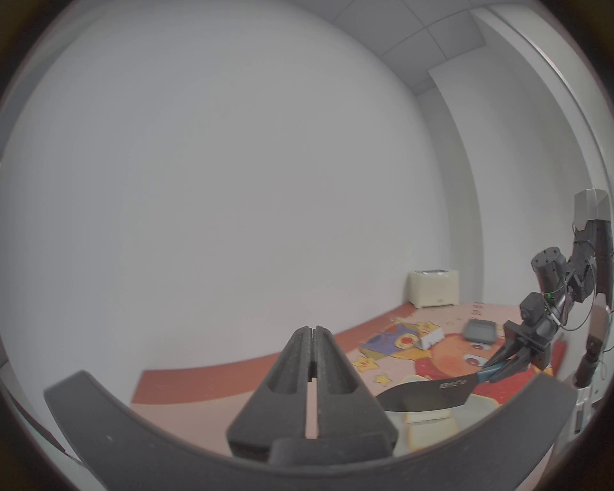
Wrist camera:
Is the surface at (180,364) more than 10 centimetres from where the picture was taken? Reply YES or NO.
YES.
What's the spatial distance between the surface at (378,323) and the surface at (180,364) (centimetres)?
Estimated: 61.3 centimetres.
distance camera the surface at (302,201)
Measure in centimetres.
The depth is 46.1 centimetres.
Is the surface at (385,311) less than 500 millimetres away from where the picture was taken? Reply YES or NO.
NO.
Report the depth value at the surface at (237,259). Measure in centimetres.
It's roughly 36.2 centimetres from the lens.
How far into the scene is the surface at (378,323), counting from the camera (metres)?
Estimated at 0.546 metres.
